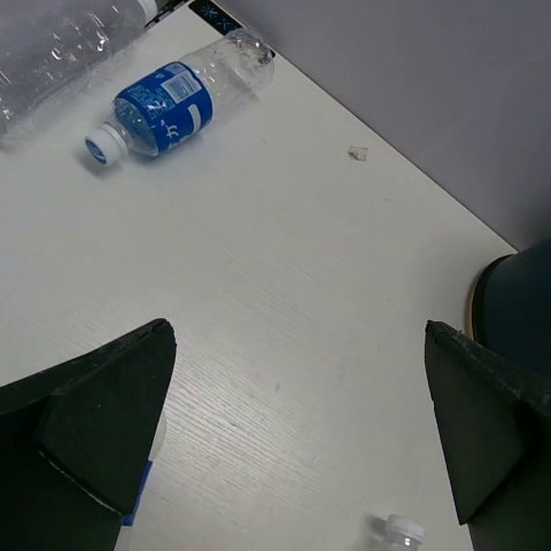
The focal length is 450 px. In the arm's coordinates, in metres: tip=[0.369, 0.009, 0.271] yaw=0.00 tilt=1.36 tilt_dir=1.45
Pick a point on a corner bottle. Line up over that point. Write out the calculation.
Corner bottle: at (173, 103)
Spot straight below the gripper: (158, 423)
Offset right in the image ≈ -0.037 m (measured in the arm's xy plane; from this camera angle, the point appears right of the landing spot)
Offset up in the image ≈ 0.265 m
Image right, in the arm's axes = (cos(yaw), sin(yaw)) = (cos(0.00), sin(0.00)) = (1.000, 0.000)
Image up, in the arm's axes = (-sin(yaw), cos(yaw)) = (0.000, 1.000)
Move = offset right × image right + offset up × image up = -0.037 × (1.000, 0.000) + 0.265 × (0.000, 1.000) = (-0.037, 0.265) m
Target = tip + move = (0.369, 0.009) + (-0.037, 0.265) = (0.332, 0.274) m
Distance to move = √((-0.037)² + 0.265²) = 0.268 m
Lined up already (within 0.02 m)? 0.268 ≥ 0.02, so no
